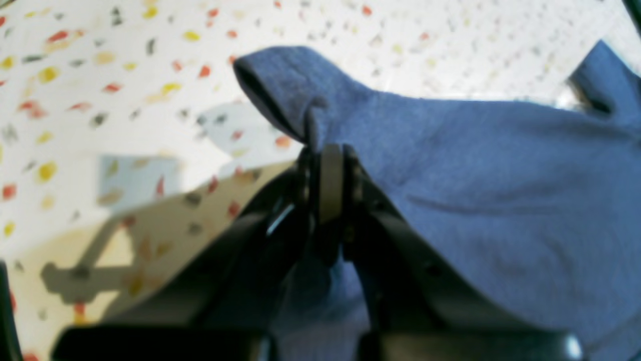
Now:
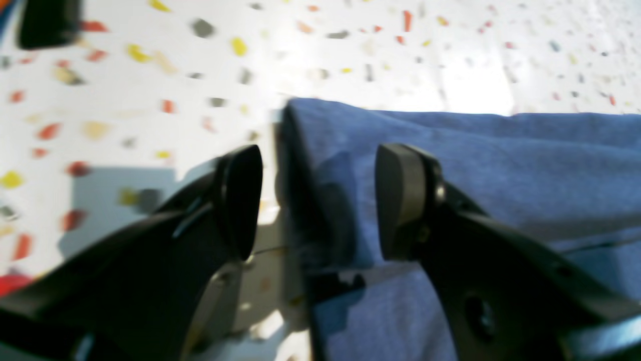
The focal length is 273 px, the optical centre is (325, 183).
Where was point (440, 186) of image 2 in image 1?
on the gripper
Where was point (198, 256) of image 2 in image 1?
on the gripper
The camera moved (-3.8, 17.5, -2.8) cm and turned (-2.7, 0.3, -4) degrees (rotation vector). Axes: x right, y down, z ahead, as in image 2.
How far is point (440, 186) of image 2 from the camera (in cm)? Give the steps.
Match in image 1: it moves with the camera, so can't triangulate
Depth ≈ 8.2 cm
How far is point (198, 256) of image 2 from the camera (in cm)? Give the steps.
Match in image 1: it moves with the camera, so can't triangulate
Depth ≈ 7.8 cm
